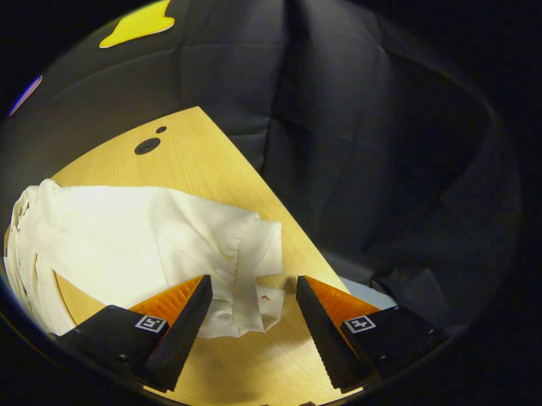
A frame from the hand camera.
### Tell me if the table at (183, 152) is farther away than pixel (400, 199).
No.

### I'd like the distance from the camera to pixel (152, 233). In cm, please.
Around 15.2cm.

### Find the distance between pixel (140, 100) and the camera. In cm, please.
The camera is 27.0cm from pixel (140, 100).

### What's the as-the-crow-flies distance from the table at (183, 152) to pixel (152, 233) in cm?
About 16.2cm.

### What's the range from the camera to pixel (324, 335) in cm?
It's 6.6cm away.

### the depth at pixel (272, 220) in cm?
Looks like 17.2cm.

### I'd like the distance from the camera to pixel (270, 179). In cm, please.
The camera is 70.1cm from pixel (270, 179).

